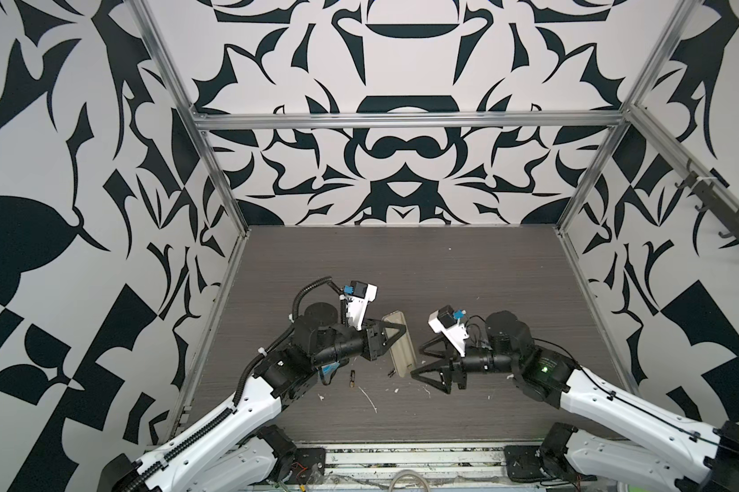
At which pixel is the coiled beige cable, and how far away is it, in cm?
(409, 471), 76.8 cm
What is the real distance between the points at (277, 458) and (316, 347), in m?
0.25
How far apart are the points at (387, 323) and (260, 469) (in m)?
0.35
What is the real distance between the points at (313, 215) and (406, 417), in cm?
75.1
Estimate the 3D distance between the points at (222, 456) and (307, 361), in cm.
21.7
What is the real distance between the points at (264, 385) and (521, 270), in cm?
89.3
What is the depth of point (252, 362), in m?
0.56
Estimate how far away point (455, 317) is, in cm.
62.4
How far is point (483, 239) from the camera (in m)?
1.23
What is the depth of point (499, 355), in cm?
61.2
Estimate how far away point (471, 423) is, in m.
0.82
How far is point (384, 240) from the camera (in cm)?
125.7
